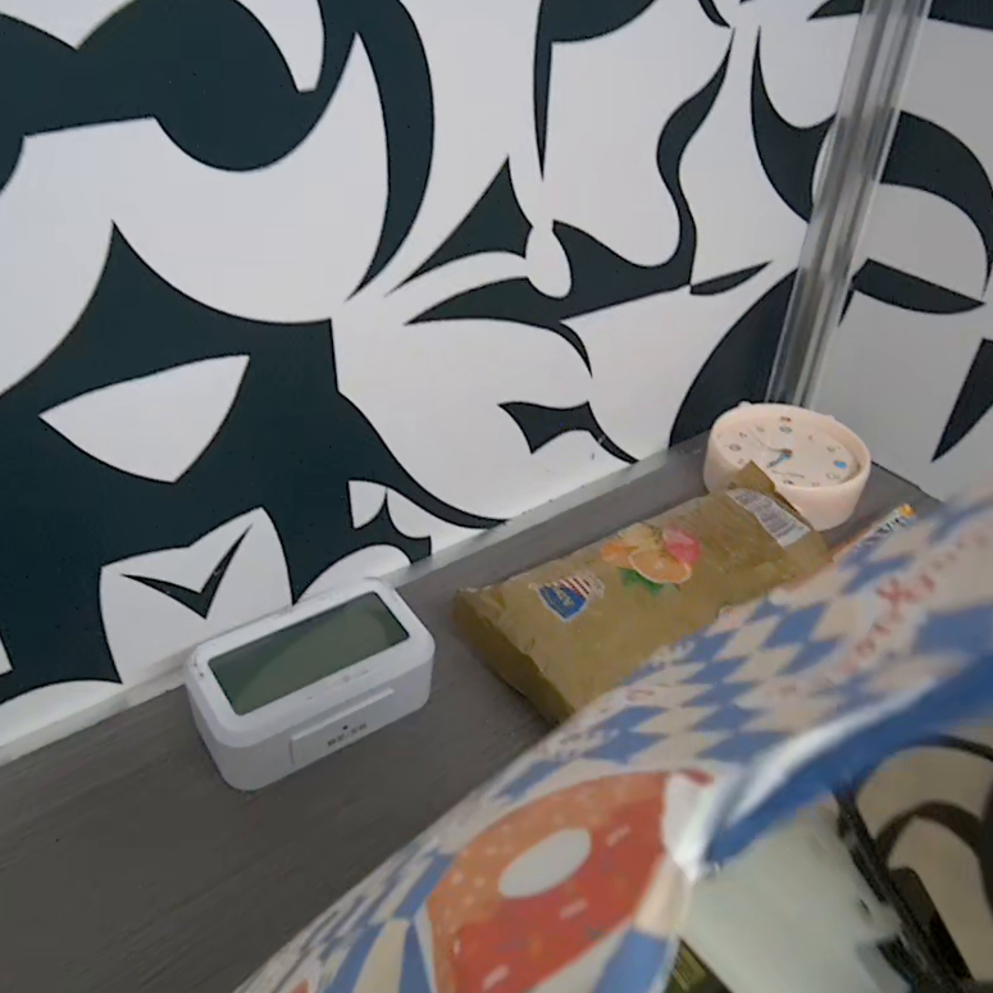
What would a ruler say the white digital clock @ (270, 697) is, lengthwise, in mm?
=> 142 mm
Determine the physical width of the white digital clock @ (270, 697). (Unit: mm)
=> 84 mm
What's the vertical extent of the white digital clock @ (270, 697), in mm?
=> 47 mm
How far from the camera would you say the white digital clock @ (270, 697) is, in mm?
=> 478 mm
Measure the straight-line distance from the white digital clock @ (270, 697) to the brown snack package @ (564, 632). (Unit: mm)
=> 171 mm
